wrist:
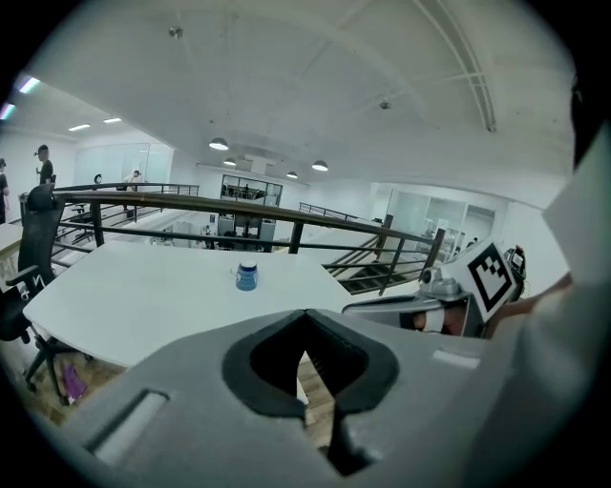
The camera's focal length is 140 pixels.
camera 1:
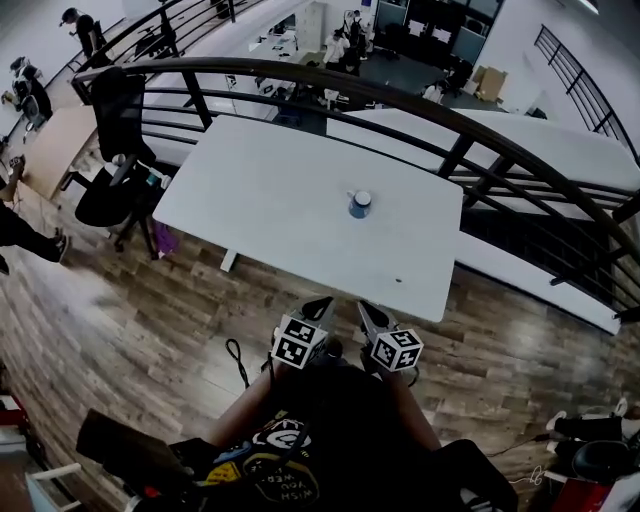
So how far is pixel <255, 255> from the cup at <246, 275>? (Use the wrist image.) 11.9 inches
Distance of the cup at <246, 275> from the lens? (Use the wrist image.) 18.1 inches
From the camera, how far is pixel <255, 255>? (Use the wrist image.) 29.5 inches
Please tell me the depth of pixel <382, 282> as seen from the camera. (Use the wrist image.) 72.9 inches
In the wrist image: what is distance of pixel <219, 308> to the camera 14.4 inches
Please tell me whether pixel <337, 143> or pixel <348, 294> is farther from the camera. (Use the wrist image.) pixel <337, 143>
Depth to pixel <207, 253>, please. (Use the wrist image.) 25.1 inches
